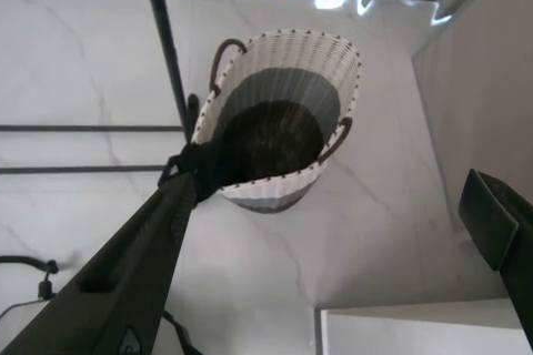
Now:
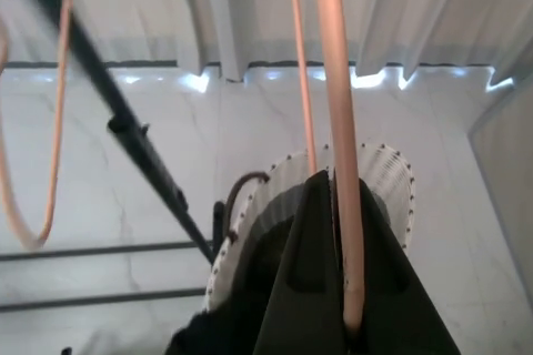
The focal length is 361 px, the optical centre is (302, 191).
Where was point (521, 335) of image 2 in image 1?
[436, 217]
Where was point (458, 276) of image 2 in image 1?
[392, 170]
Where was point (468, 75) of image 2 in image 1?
[417, 7]
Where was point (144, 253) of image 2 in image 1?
[123, 133]
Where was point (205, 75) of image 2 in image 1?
out of view
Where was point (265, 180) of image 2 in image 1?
[243, 51]
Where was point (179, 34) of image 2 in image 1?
out of view
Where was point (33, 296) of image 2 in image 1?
[19, 163]
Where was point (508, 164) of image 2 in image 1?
[440, 82]
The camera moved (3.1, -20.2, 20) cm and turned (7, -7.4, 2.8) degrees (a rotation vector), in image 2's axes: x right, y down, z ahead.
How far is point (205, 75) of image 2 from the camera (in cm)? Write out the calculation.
In image 1: out of view, so can't triangulate
Depth by eye ≈ 134.4 cm
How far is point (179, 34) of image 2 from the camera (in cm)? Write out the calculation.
In image 1: out of view, so can't triangulate
Depth by eye ≈ 118.0 cm
